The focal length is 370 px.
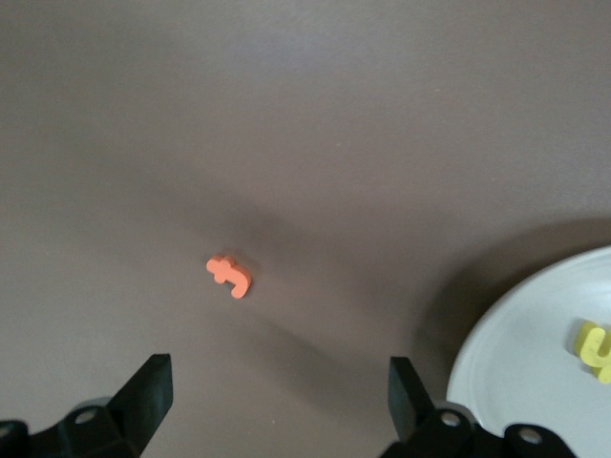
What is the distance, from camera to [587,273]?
20.0 cm

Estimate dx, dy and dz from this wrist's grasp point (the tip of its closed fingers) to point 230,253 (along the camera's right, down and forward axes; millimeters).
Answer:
(-39, -45, 76)

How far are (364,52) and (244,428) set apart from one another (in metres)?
0.270

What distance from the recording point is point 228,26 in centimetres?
20.3

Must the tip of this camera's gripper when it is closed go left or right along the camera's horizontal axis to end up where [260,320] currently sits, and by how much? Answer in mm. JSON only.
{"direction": "left", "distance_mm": 21}

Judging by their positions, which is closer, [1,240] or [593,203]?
[593,203]

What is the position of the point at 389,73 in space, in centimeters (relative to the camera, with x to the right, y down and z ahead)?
(4.4, -8.4, 19.8)

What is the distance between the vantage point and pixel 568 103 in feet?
0.622

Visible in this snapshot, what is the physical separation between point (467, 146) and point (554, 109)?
46 mm

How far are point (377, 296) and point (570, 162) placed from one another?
130mm

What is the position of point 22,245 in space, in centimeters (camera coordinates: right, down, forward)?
(-20.4, 1.1, 26.1)

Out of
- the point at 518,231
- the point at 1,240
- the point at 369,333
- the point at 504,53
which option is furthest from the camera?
the point at 1,240

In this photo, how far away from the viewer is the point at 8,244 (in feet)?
0.863

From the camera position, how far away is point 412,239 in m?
0.220

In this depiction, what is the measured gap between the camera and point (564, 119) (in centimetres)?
19.2

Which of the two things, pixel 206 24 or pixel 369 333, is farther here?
pixel 369 333

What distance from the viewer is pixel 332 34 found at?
19.7 cm

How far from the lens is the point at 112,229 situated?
0.812 feet

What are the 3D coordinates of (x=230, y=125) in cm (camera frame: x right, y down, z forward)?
(-4.6, -6.2, 21.7)

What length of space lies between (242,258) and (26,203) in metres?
0.156

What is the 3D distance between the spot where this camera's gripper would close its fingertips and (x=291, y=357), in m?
0.094

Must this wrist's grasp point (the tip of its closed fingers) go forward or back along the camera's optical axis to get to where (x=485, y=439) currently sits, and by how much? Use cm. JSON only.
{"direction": "back", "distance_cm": 6.1}

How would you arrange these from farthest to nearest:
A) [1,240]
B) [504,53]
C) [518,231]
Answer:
1. [1,240]
2. [518,231]
3. [504,53]

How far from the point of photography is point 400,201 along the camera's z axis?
215 millimetres

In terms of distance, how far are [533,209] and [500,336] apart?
7.6cm

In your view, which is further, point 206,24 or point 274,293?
point 274,293

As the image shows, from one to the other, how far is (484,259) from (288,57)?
0.161 meters
